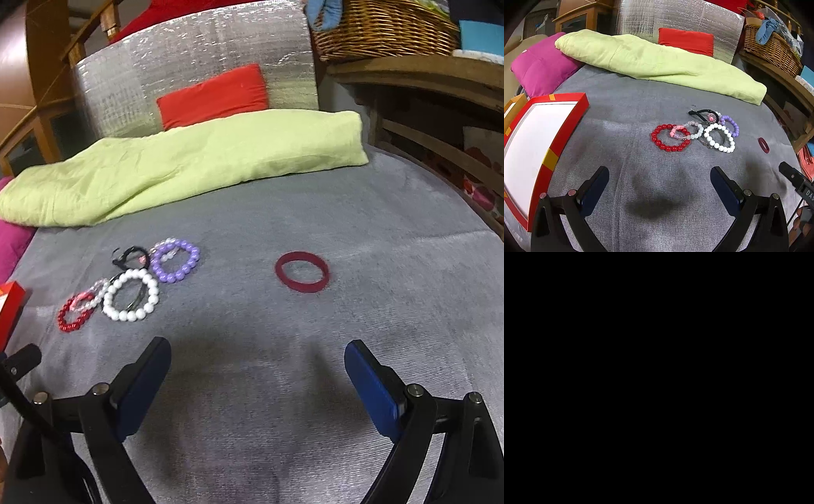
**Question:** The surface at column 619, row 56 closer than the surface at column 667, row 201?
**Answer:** no

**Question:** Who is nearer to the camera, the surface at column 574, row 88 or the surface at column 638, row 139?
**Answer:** surface at column 638, row 139

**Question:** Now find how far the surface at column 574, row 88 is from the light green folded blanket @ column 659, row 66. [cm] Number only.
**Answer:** 27.5

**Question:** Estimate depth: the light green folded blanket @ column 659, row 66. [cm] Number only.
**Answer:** 33.0

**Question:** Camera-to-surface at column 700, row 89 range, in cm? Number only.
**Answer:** 36.0

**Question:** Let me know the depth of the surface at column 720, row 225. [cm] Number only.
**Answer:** 10.4

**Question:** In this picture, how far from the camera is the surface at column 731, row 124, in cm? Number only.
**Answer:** 24.9

